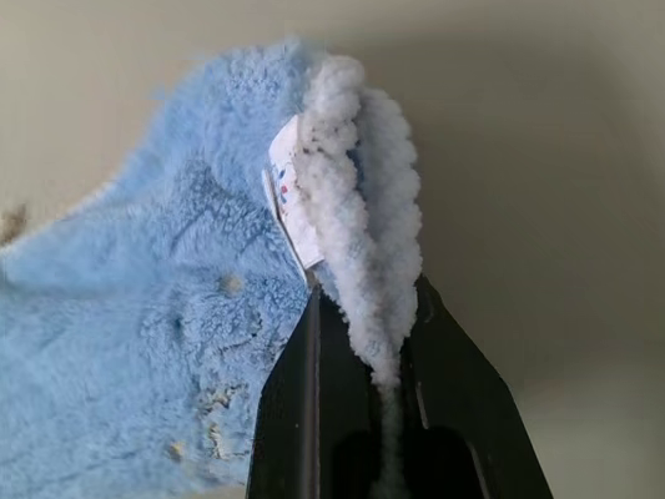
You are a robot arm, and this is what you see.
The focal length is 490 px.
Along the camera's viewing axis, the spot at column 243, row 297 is 4.1in out.
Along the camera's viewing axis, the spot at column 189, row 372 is 4.2in out.
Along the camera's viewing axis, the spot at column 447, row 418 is 2.4in out.
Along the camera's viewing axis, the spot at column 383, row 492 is 2.5in out.
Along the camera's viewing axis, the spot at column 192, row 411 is 4.2in out.
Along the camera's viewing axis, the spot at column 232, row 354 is 4.0in out.
